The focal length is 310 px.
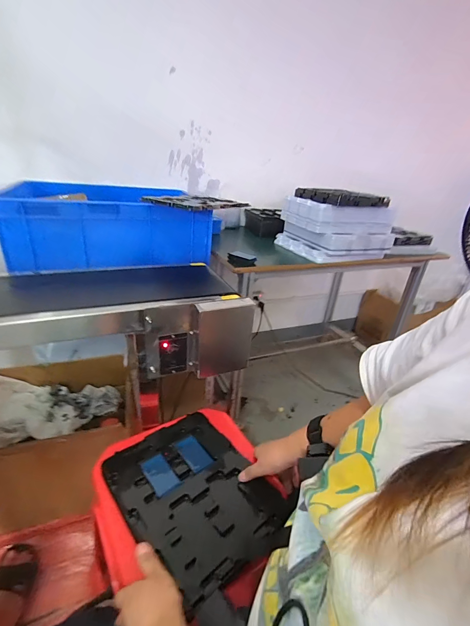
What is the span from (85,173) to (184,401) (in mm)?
1041

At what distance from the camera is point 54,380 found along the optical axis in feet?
3.26

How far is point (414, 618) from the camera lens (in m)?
0.13

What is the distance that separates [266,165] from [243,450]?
52.94 inches

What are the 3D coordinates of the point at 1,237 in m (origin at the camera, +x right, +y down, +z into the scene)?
(-0.576, -0.186, 0.757)

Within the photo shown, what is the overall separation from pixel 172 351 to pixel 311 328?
1469mm

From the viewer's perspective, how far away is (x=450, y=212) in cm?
140.5

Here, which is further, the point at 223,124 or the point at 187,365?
the point at 223,124

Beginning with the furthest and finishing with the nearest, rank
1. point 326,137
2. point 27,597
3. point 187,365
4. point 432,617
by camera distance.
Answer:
point 326,137, point 27,597, point 187,365, point 432,617

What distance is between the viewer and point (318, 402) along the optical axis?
4.715ft

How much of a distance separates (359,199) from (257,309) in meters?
0.88

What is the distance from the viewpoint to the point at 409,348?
0.31 metres

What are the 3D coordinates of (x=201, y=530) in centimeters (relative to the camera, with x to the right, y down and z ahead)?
(-5.1, 33.1, 46.6)

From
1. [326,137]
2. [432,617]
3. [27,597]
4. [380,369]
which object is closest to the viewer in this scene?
[432,617]

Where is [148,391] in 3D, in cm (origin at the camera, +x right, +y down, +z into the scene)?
(-21.1, 19.2, 75.0)

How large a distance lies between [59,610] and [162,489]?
53.2 cm

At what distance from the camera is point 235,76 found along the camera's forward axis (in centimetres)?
94.3

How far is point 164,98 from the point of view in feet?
3.46

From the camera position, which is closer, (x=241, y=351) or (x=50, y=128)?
(x=241, y=351)

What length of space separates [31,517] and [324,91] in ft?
5.20

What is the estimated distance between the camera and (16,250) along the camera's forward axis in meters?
0.78

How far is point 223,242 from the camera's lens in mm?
1233

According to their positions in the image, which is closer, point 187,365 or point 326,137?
point 187,365
